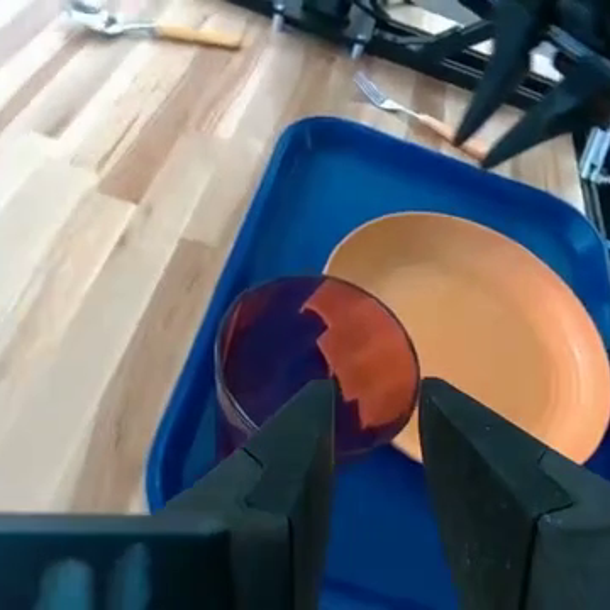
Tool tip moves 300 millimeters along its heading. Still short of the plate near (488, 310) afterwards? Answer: yes
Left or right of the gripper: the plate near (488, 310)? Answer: right
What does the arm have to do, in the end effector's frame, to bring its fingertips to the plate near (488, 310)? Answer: 133 millimeters to the right, then 118 millimeters down, then 380 millimeters forward
